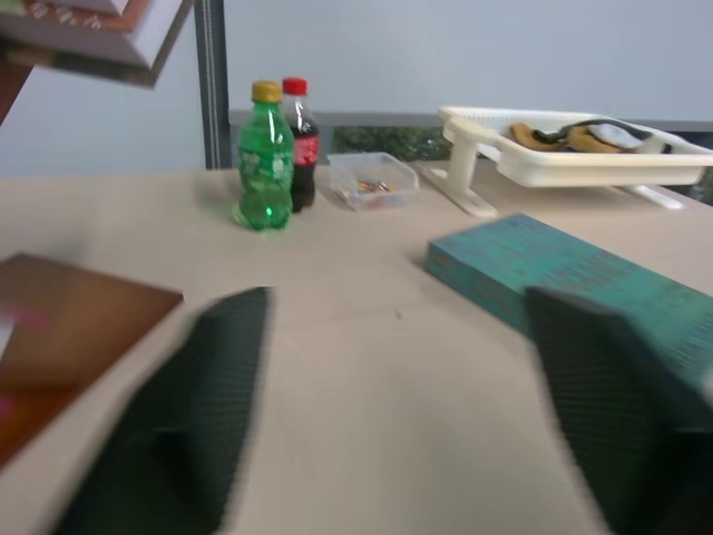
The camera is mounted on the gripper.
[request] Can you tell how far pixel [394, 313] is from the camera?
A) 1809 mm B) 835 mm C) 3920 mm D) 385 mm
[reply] D) 385 mm
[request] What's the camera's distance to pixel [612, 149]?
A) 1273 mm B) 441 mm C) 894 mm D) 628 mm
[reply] D) 628 mm
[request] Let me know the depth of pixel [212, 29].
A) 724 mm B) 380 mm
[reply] A) 724 mm
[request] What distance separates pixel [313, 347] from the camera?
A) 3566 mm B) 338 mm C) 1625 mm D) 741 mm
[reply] B) 338 mm
